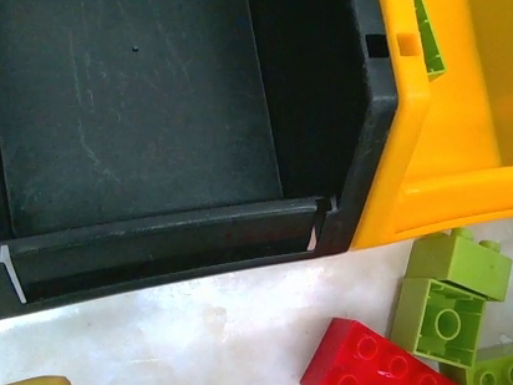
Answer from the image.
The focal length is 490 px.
- Determine whether the square lime brick at x=437, y=315 is wider than 6 centimetres.
- no
- How far back from the lens is the black bin at x=163, y=99? (Unit: centimetres)
- 18.8 centimetres
